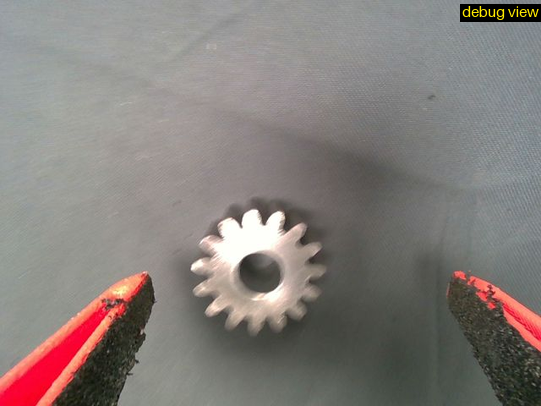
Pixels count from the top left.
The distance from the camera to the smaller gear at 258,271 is 121 mm.
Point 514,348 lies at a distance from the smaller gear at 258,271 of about 78 mm.
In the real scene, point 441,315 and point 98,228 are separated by 143 mm, point to point.
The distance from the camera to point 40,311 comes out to 129 mm.
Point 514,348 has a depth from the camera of 70 mm.
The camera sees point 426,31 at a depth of 118 mm.
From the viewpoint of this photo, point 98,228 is 125 mm away.
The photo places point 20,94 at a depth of 116 mm.
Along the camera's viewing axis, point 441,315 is 134 mm out.
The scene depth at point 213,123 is 120 mm.
